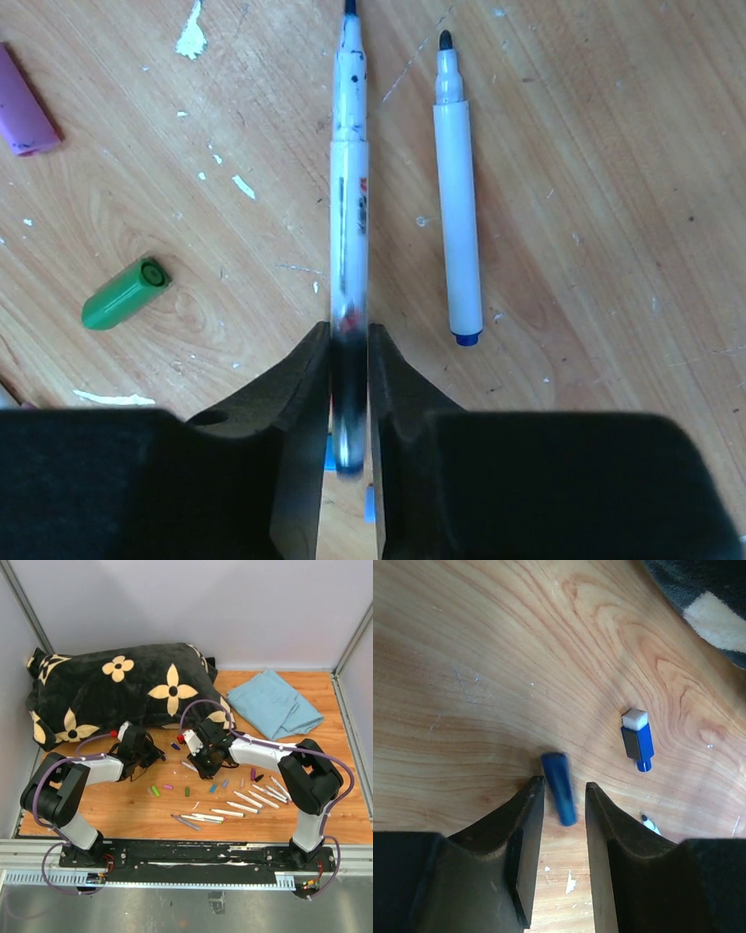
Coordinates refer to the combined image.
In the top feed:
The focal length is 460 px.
1. Roughly how long would you say the green cap at 124,295 is? In centimetres, please.
3.3 cm
2. What would you say the width of the green cap at 124,295 is? In centimetres, please.
1.4 cm
3. So which is further, the white pen at 350,176 or the green cap at 124,295?
the green cap
